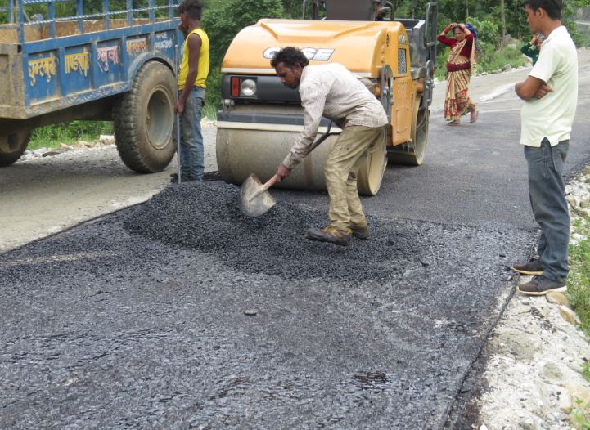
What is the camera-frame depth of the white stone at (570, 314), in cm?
500.0
